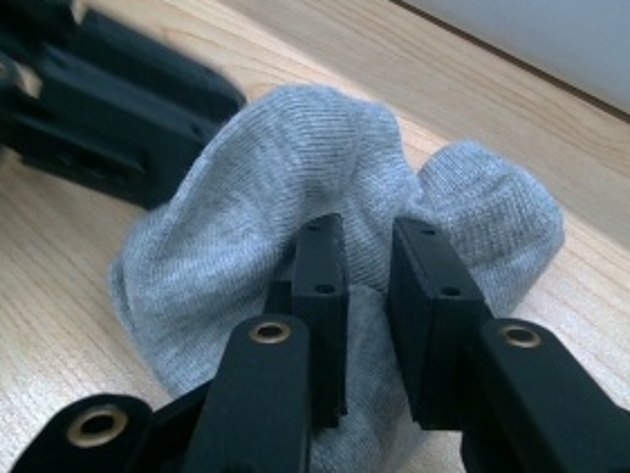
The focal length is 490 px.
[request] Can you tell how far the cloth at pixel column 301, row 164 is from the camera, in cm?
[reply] ~8.9cm.
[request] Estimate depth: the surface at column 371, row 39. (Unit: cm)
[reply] ~17.4cm.
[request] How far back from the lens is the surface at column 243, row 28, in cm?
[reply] ~17.9cm.
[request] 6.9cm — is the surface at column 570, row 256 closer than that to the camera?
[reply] No.
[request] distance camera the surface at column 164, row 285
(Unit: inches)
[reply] ~3.4in.
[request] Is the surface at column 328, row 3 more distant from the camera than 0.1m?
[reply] Yes.
